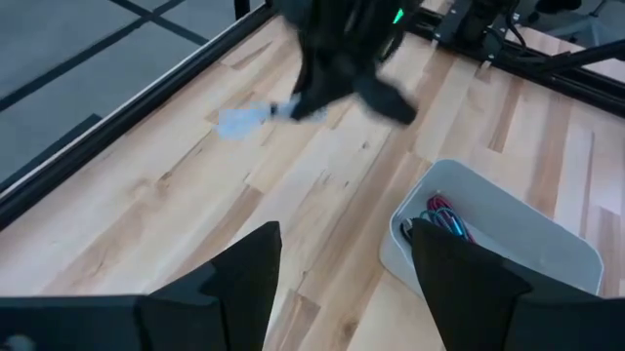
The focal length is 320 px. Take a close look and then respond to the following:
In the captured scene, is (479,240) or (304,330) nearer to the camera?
(304,330)

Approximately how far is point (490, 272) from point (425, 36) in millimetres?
678

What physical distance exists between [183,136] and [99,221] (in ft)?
0.50

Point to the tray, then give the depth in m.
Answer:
(547,229), 0.347 m

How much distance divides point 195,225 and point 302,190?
0.464 feet

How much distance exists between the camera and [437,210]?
0.41 meters

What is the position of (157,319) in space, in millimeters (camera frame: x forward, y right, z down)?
(39, -19, 17)

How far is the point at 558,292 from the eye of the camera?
58 mm

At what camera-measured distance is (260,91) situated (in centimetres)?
52.0

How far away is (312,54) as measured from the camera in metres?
0.28

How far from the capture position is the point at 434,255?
3.46 inches

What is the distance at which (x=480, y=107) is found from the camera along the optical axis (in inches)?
21.52

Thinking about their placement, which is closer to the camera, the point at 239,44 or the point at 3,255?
the point at 3,255

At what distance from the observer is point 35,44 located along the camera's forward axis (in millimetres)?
1740

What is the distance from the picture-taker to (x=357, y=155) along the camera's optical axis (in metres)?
0.47

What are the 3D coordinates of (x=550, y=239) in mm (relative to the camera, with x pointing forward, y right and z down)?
(352, 264, 69)

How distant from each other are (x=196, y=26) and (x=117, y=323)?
2242 mm

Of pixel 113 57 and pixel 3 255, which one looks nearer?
pixel 3 255
